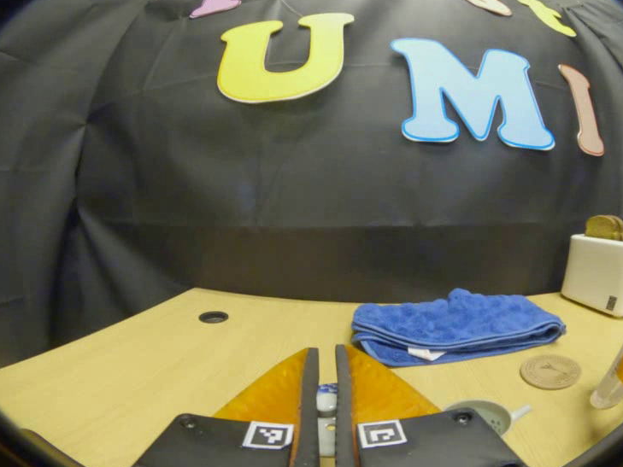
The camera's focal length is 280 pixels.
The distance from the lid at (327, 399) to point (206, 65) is 75.1 cm.
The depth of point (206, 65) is 52.4 cm.
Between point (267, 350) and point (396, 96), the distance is 58.0 cm.
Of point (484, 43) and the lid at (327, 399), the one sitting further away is point (484, 43).
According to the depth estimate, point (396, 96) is 48.5 cm from the camera.
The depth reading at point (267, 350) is 35.2 cm.
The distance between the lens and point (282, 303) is 54.1 cm.
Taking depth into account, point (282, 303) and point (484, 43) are 88.2 cm apart.
